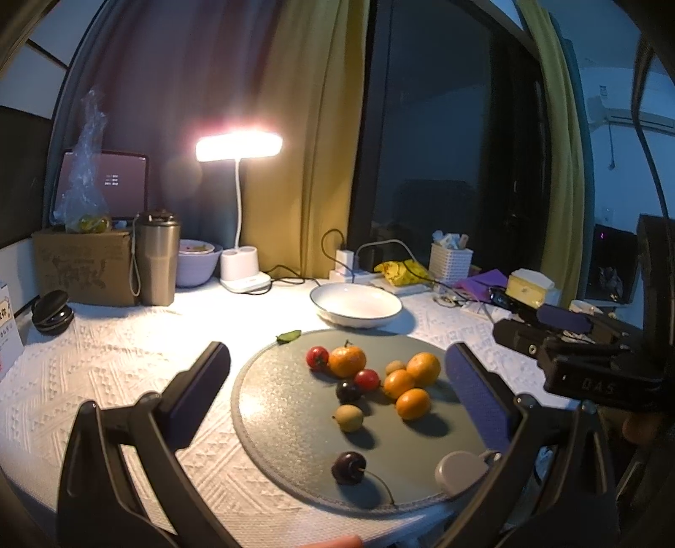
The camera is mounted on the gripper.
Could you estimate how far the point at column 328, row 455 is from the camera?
The camera is 183 millimeters from the point at column 328, row 455.
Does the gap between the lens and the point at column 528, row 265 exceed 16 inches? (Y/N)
Y.
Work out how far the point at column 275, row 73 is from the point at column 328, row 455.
Straight line: 671 millimeters.
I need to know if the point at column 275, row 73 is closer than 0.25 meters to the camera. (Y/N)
N.
